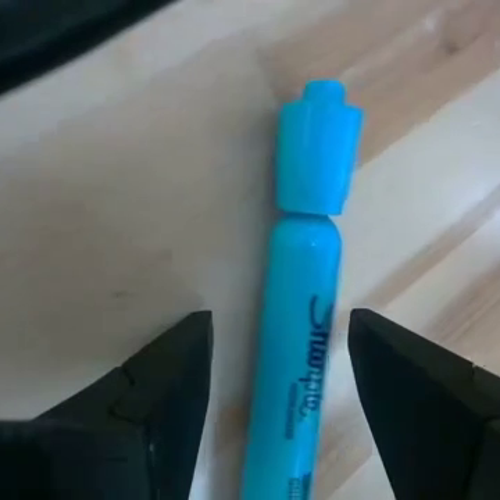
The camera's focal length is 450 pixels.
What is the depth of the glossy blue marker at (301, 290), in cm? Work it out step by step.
Actual size ≈ 1.5 cm
Endpoints: (264, 287), (336, 294)
Size in the image = √((336 − 264)² + (294 − 287)²) = 72 px
Depth = focal length × actual size / size in the image = 450 × 1.5 / 72 = 9.4 cm
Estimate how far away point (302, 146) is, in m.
0.089
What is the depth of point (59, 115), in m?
0.085
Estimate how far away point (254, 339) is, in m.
0.108
